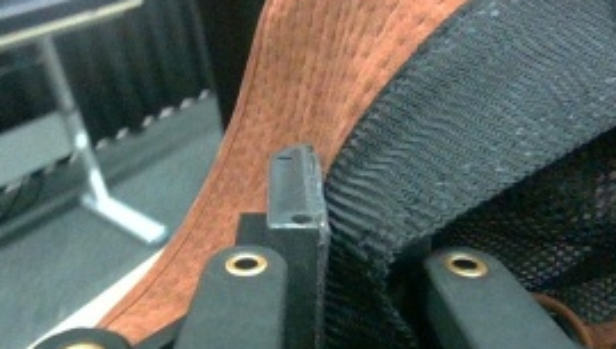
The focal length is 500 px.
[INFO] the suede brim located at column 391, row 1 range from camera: 0.10 meters
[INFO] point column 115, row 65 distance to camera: 2.19 meters
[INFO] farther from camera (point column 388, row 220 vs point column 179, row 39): Point column 179, row 39
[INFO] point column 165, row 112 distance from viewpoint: 2.45 meters
